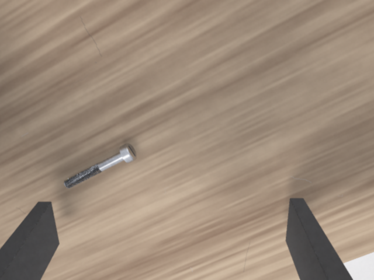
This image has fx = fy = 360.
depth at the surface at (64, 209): 159 mm
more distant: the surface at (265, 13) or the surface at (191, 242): the surface at (191, 242)
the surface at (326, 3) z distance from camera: 123 mm
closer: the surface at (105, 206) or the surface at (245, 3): the surface at (245, 3)
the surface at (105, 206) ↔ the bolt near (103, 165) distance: 24 mm
